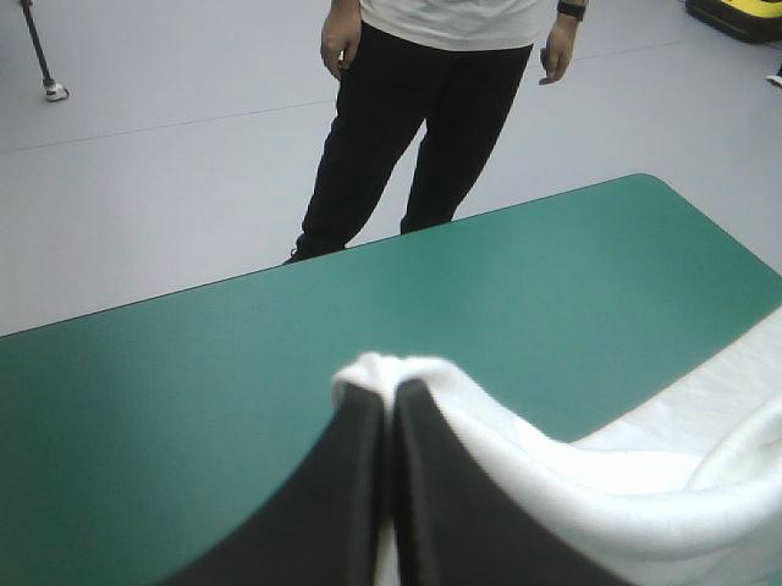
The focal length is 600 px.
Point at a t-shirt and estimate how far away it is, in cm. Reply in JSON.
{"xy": [452, 25], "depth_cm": 111.9}
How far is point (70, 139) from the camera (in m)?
2.199
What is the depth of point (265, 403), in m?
0.583
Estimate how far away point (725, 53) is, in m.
3.164
